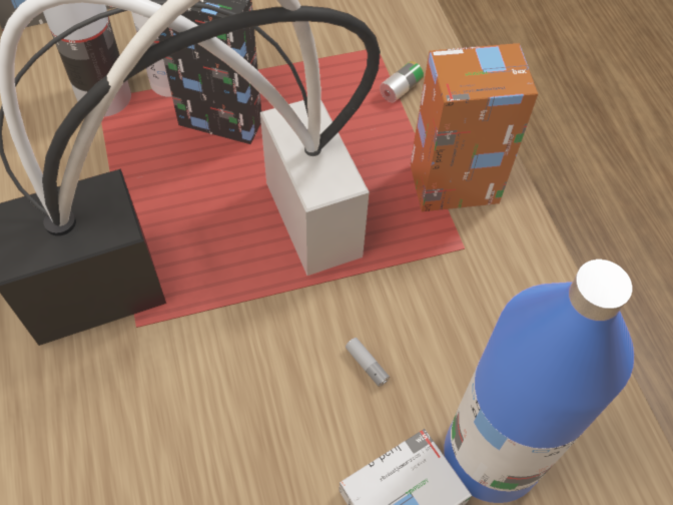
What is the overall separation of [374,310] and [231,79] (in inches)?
10.72

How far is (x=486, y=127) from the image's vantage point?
2.333 feet

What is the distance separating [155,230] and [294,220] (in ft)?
0.517

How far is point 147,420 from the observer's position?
27.36 inches

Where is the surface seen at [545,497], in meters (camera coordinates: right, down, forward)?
(0.182, 0.213, 0.666)

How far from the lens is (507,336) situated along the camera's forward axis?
479mm

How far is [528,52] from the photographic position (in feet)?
5.999

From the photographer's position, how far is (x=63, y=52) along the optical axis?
31.46 inches

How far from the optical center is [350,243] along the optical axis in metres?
0.752

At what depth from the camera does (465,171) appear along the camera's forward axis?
2.513 feet

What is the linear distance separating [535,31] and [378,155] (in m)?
1.182

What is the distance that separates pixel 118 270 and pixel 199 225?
0.143m

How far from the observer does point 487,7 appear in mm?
1907

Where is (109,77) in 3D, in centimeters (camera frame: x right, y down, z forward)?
(-15.2, -11.7, 52.0)

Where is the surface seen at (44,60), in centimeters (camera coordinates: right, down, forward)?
(-34.8, -22.8, 92.2)

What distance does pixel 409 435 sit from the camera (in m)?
0.693
